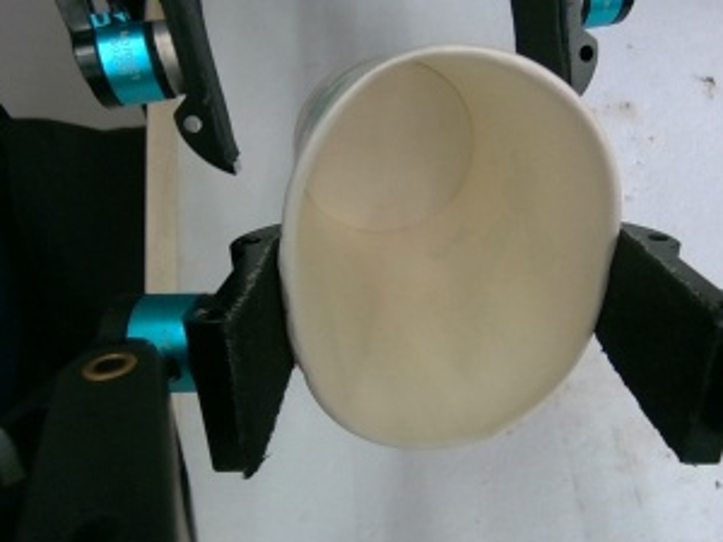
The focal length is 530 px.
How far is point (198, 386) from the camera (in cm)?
7.3
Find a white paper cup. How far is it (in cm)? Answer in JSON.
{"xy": [451, 213], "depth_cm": 13.6}
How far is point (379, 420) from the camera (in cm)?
9.6
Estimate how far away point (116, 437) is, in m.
0.057
